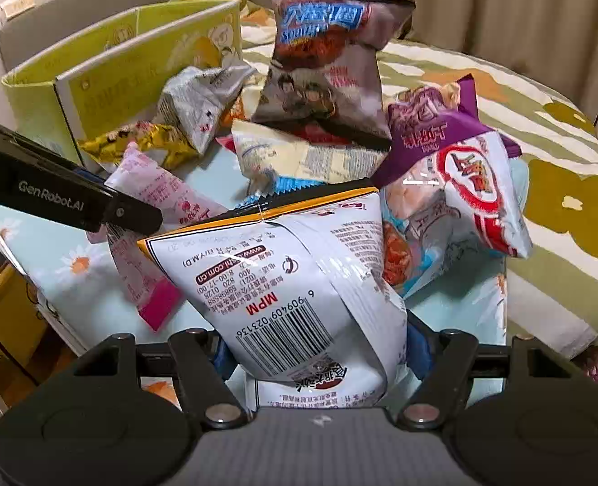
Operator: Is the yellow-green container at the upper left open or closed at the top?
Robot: Open at the top
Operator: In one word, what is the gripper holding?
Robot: Packet
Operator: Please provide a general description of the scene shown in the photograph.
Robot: A black gripper is in the foreground, with an assortment of colourful packages lying on a pale blue surface decorated with flowers. A yellow-green container stands at the upper left. Striped and floral fabric in green, cream and orange extends behind the items on the right.
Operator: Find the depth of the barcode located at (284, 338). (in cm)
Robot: Looks like 10.0 centimetres.
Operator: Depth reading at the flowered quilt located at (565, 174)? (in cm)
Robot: It's 55.9 centimetres away.
